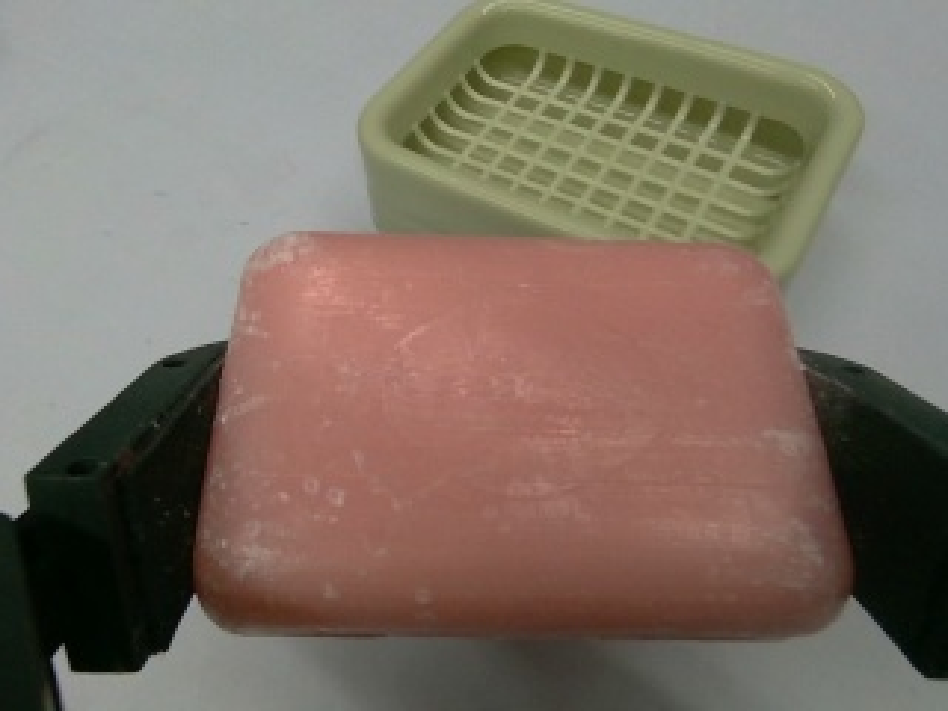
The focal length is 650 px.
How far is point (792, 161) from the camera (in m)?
0.18
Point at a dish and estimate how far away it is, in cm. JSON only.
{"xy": [623, 125], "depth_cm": 19.2}
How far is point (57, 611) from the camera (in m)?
0.07
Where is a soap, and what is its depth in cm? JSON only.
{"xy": [519, 436], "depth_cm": 7.4}
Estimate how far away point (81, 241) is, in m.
0.21
